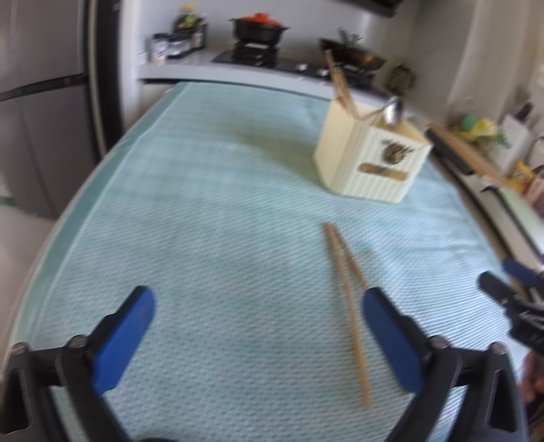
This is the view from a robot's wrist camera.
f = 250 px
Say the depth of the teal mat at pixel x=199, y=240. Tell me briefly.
Around 26.7 cm.
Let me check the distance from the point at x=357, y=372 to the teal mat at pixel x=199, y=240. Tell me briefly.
Just about 21.4 cm.
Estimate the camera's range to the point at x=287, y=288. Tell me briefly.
Approximately 24.8 cm.
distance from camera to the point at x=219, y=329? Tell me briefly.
Depth: 20.2 cm.
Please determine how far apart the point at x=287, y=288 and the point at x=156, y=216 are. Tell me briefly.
Around 17.6 cm, point to point.
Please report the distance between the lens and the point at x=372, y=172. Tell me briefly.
It's about 35.5 cm away.
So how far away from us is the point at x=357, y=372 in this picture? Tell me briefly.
19.1 cm, roughly.
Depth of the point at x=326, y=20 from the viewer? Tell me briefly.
Roughly 96.9 cm from the viewpoint.
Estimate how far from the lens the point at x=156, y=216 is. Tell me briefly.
That's 28.0 cm.
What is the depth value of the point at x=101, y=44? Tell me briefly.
Roughly 48.7 cm from the viewpoint.
